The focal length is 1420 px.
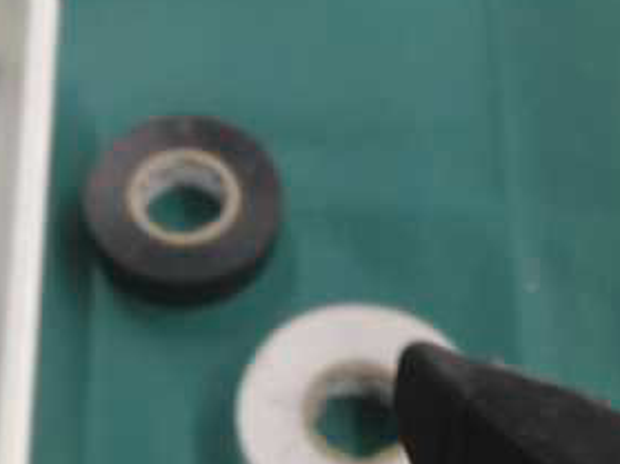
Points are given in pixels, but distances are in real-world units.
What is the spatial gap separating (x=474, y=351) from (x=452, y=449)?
0.330 metres

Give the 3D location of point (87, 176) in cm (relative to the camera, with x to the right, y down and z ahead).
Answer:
(-7.9, -2.0, 50.0)

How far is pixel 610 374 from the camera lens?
47.3 centimetres

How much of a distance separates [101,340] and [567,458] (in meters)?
0.357

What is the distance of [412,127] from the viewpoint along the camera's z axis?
0.519 metres

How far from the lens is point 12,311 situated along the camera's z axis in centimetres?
42.4

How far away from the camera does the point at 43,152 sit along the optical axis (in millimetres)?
458

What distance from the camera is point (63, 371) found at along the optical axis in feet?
1.507

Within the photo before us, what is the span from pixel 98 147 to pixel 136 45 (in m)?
0.047

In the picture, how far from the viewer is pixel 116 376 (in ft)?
1.508

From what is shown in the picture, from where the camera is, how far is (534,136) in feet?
1.706

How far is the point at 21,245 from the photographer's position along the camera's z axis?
437 millimetres

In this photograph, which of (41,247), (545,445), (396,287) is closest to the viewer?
(545,445)

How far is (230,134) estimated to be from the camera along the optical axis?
19.33 inches

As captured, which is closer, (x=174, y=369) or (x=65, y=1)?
(x=174, y=369)

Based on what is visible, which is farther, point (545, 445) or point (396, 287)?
point (396, 287)

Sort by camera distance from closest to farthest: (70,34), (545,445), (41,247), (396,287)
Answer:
(545,445)
(41,247)
(396,287)
(70,34)

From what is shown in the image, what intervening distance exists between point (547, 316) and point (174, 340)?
0.124 meters

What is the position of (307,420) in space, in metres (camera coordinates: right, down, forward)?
(0.000, 0.058, 0.438)

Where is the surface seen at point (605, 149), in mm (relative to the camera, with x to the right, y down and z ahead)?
(104, -29, 519)

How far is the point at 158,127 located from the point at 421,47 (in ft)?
0.356

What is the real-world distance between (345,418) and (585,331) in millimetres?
87

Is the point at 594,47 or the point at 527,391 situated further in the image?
the point at 594,47
